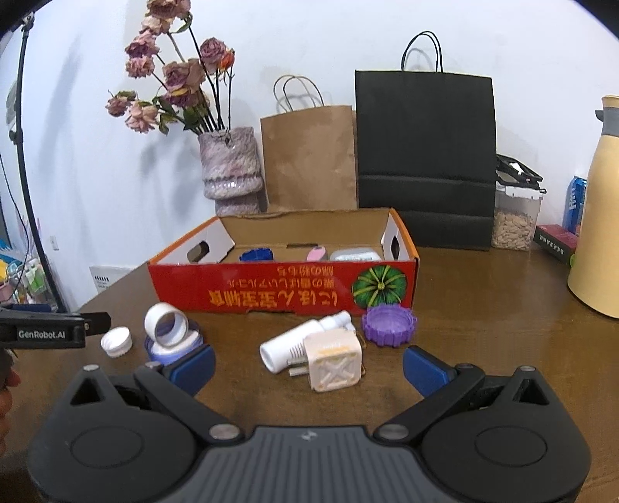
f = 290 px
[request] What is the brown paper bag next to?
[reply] The brown paper bag is next to the black paper bag.
[request] Measure how far the open red cardboard box @ x=286, y=290 and the cream cube-shaped plug @ x=335, y=362 are from each other.
[reply] ~4.9 inches
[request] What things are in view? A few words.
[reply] Flowers, vase, paper bags, open box, bottle, plug, tape
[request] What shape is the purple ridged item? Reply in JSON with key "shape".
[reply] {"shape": "round"}
[request] Estimate depth: the point at x=378, y=488.
[reply] 1.6 inches, roughly.
